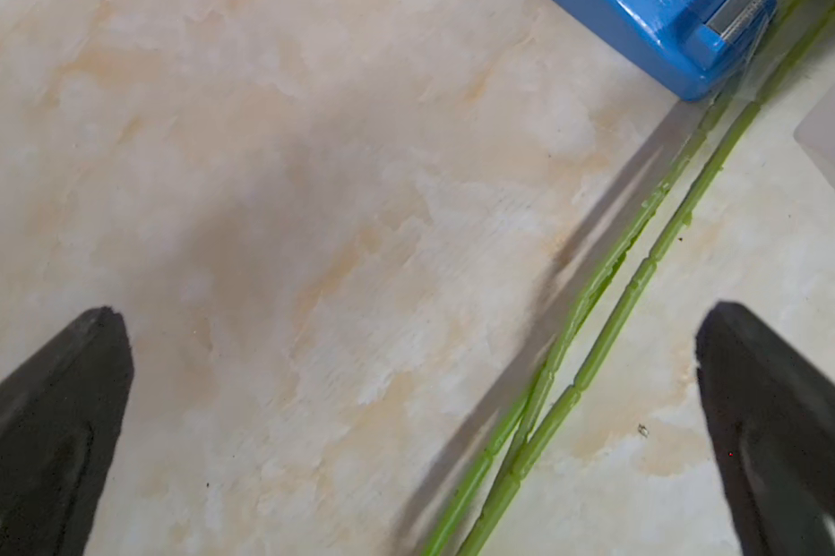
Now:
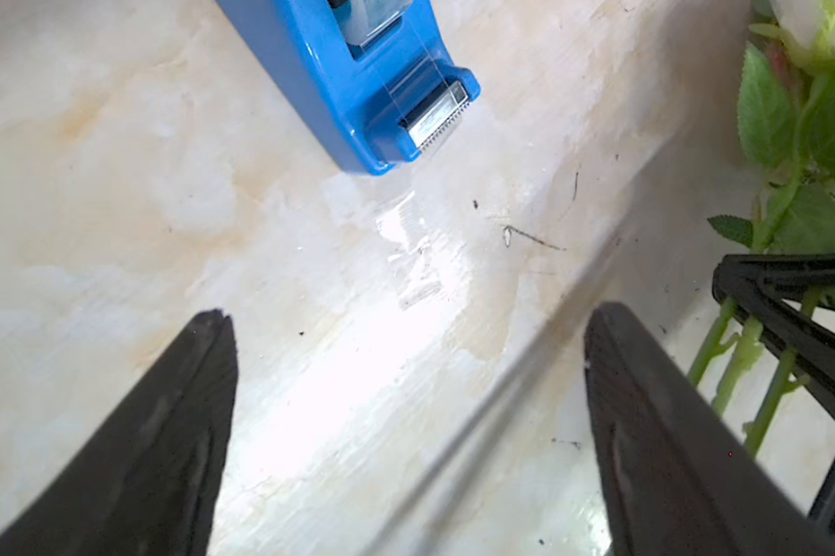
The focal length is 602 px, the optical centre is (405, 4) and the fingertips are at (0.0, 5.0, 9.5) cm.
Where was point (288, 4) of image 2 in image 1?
out of view
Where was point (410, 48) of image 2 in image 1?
out of view
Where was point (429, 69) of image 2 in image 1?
out of view
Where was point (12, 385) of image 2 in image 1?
[469, 261]
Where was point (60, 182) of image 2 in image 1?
[472, 128]
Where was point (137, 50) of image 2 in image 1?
[501, 37]
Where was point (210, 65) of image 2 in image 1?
[552, 37]
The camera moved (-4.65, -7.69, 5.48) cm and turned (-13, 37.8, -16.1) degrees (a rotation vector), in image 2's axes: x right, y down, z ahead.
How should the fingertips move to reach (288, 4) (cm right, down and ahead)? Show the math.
Match in image 1: out of view, so can't triangulate
Estimated depth: about 17.9 cm
Right of the camera = (x - centre x) * depth / focal length = (288 - 405) * 17.9 / 602 = -3.5 cm
Down from the camera = (y - centre y) * depth / focal length = (4 - 4) * 17.9 / 602 = 0.0 cm
Offset = (right, down, depth) - fingertips = (-3.5, 0.0, 17.9) - (0.0, 5.0, 9.5) = (-3.5, -5.0, 8.4) cm
Between the fingers? no
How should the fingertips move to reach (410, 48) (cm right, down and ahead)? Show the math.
Match in image 1: out of view, so can't triangulate
Estimated depth: about 21.2 cm
Right of the camera = (x - centre x) * depth / focal length = (410 - 405) * 21.2 / 602 = 0.2 cm
Down from the camera = (y - centre y) * depth / focal length = (48 - 4) * 21.2 / 602 = 1.5 cm
Offset = (right, down, depth) - fingertips = (0.2, 1.5, 21.2) - (0.0, 5.0, 9.5) = (0.2, -3.5, 11.7) cm
Between the fingers? no
